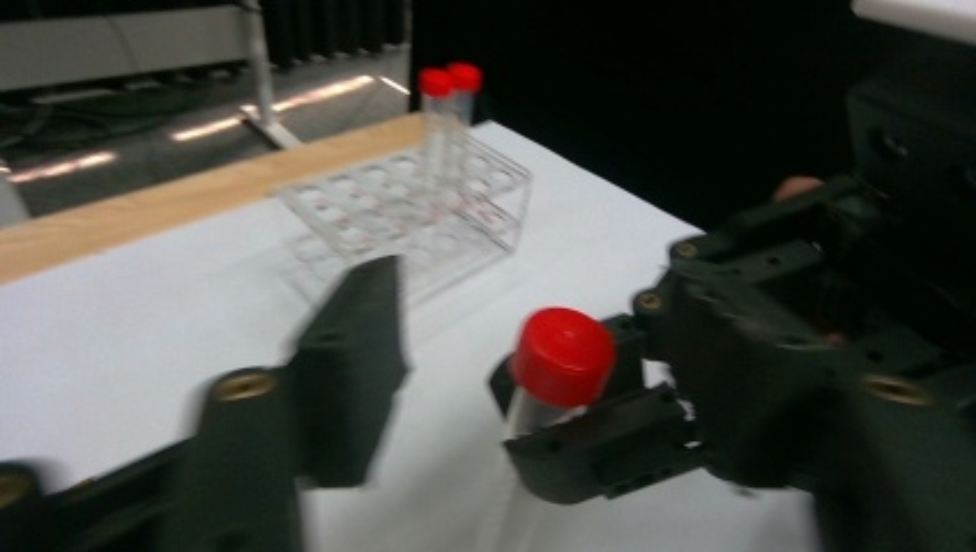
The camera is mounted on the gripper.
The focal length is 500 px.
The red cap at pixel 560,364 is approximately 0.019 m in width.
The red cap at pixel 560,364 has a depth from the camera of 0.102 m.
